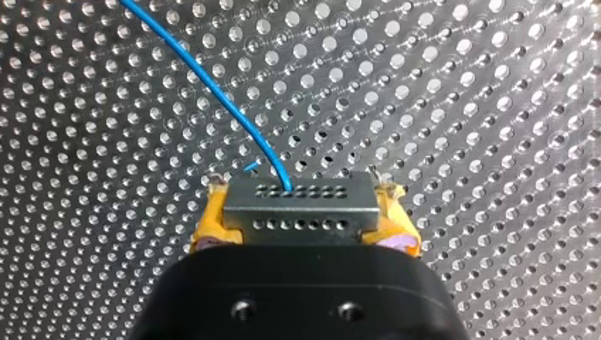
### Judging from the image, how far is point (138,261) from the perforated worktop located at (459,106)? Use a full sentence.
The direct distance between point (138,261) and the perforated worktop located at (459,106) works out to 0.295m.

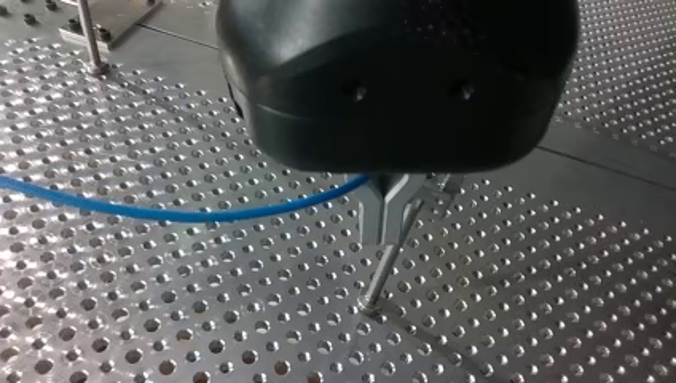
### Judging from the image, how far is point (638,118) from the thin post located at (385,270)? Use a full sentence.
The direct distance between point (638,118) and the thin post located at (385,270) works out to 0.407m.

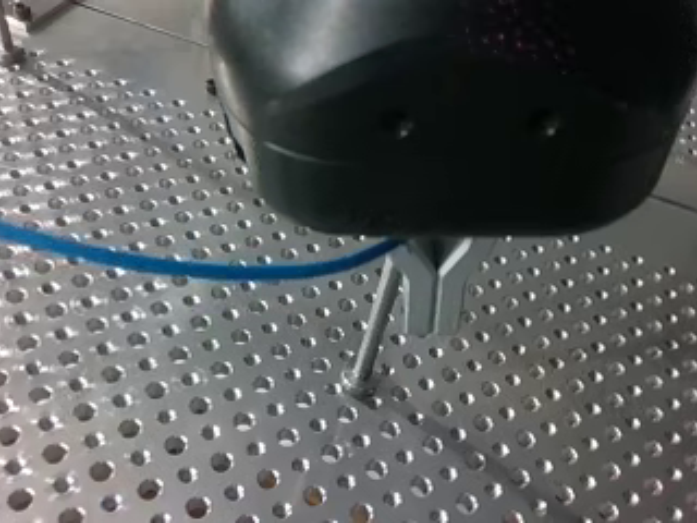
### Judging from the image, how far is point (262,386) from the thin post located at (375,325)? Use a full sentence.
The direct distance between point (262,386) and the thin post located at (375,325) works out to 0.066m.

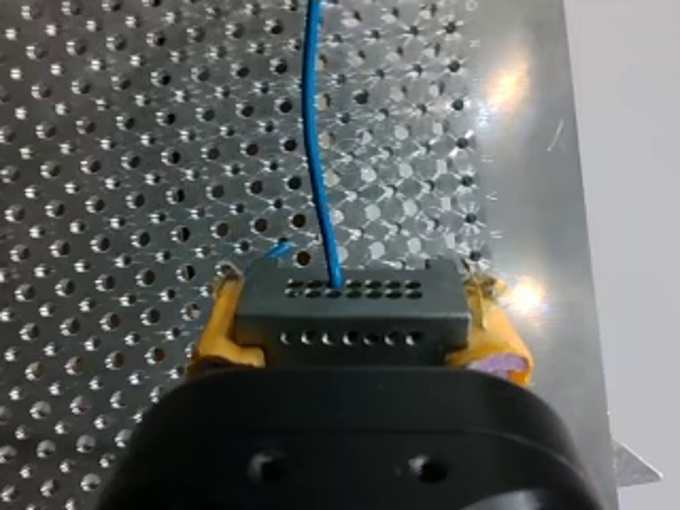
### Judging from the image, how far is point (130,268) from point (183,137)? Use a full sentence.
The direct distance between point (130,268) and point (183,137) works out to 0.073m.

